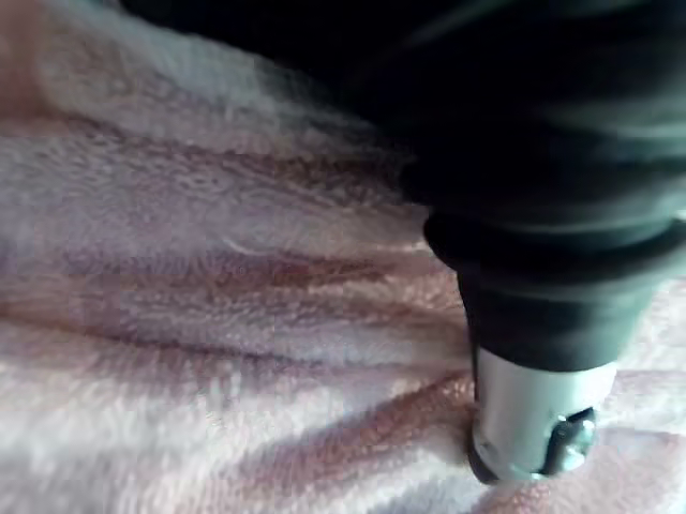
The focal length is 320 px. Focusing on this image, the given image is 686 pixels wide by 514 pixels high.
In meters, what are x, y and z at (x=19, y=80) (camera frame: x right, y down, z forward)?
(-0.095, -0.054, 0.090)

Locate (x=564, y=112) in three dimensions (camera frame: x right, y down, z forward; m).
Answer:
(0.043, -0.032, 0.066)

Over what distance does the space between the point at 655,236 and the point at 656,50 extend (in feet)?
0.14

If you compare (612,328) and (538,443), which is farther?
(538,443)

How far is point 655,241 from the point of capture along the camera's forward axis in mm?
80

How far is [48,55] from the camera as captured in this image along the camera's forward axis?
0.09m

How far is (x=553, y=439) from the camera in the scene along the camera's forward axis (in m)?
0.11

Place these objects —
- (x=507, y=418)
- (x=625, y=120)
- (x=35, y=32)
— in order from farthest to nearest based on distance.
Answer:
(x=507, y=418) → (x=35, y=32) → (x=625, y=120)

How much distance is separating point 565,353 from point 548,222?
0.146 ft

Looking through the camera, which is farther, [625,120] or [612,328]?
[612,328]

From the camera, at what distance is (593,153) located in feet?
0.23

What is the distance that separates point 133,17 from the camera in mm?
86

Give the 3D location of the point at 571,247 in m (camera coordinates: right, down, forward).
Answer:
(0.053, -0.005, 0.078)

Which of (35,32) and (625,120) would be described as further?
(35,32)

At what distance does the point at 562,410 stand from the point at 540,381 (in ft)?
0.05

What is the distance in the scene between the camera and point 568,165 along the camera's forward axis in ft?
0.23

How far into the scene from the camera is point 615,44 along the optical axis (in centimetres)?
5.8

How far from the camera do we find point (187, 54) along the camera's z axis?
91 mm

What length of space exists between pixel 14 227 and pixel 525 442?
18.3cm

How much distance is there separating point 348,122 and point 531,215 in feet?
0.18

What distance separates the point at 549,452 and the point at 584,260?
0.08 metres

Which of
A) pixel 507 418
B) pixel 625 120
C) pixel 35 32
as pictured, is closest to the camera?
pixel 625 120

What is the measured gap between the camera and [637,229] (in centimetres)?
7.6
